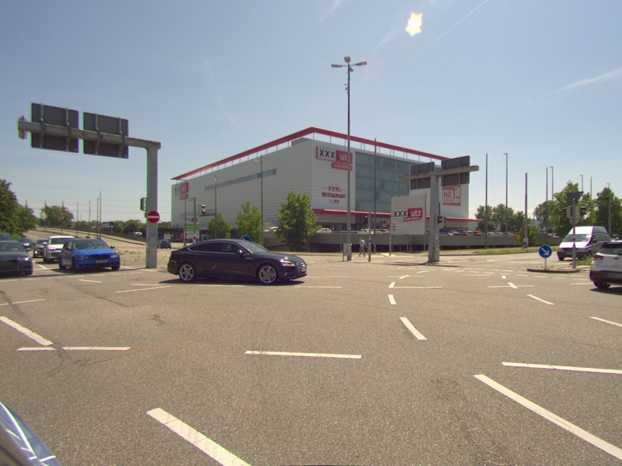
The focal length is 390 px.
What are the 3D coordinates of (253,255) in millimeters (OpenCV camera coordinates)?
(-1797, 687, 12275)

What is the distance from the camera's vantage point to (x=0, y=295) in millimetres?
10477

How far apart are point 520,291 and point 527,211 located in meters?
46.3

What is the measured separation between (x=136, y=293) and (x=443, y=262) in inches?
810

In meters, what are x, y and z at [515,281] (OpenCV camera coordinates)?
(7.10, 1.64, 13.21)

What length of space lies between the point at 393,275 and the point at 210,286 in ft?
25.1

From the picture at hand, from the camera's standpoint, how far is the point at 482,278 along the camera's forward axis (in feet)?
47.0

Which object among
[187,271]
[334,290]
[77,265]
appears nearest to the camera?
[334,290]

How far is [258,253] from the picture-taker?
41.4 feet

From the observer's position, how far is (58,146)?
16.8 m

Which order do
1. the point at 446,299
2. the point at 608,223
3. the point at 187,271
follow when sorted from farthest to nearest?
the point at 608,223 → the point at 187,271 → the point at 446,299

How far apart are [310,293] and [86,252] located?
12216mm

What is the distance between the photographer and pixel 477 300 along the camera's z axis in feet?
29.2

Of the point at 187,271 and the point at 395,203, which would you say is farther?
the point at 395,203

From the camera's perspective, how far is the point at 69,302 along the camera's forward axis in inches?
355

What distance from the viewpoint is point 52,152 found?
1670 cm

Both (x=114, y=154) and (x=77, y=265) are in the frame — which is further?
(x=114, y=154)

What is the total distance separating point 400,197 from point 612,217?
5420cm

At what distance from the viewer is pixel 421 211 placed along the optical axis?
40.9 m

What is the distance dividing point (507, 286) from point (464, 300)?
149 inches

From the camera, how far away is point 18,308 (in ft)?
27.5

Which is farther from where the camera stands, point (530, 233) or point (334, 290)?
point (530, 233)

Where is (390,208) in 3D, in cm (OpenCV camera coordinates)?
(930, -273, 4475)
